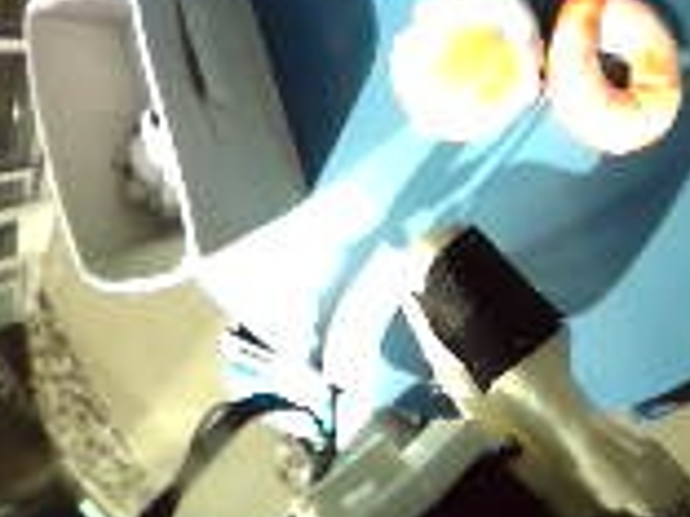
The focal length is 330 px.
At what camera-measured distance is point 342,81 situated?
0.283 metres

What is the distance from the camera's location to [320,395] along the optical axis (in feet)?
1.756

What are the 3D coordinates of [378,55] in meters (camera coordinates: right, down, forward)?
(0.032, -0.177, 0.261)

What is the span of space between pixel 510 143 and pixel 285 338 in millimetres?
358

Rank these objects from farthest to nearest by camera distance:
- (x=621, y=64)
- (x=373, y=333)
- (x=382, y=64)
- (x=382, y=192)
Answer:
(x=373, y=333)
(x=382, y=192)
(x=382, y=64)
(x=621, y=64)

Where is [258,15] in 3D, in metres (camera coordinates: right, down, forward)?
(-0.089, -0.248, 0.280)

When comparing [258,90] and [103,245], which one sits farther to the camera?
[103,245]

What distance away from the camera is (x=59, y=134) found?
286 millimetres

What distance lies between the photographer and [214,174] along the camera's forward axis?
23.0cm

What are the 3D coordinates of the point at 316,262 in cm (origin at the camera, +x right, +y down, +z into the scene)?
(-3.2, 0.6, 38.3)

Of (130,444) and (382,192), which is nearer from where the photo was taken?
(382,192)

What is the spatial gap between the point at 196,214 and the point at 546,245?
288mm

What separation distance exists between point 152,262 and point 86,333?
3.515m

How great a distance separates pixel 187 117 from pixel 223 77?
6.0 cm

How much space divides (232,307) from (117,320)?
2.484 meters

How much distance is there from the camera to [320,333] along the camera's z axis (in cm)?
42.7

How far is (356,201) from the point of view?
1.088 ft

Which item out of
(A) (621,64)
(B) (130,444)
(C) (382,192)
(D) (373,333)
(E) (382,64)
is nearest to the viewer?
(A) (621,64)

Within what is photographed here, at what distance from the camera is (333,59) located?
0.906 ft

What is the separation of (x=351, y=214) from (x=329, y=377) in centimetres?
23.9

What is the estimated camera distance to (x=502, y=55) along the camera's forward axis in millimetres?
173

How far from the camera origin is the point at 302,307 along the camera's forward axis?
420 mm
